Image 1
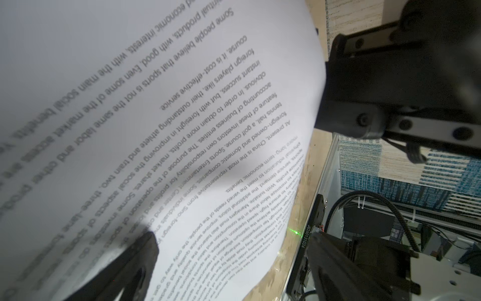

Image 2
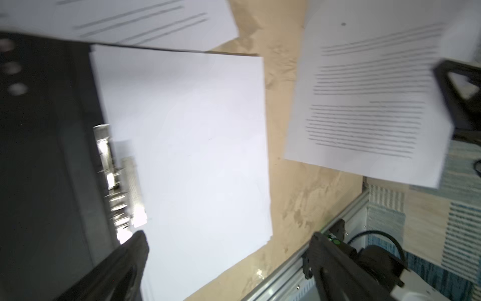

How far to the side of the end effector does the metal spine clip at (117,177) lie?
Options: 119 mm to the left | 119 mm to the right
119 mm to the left
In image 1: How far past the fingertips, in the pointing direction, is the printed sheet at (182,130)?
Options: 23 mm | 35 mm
23 mm
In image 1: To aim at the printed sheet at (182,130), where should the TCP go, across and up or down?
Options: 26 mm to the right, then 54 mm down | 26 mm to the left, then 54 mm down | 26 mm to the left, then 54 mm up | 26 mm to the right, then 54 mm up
26 mm to the left, then 54 mm up
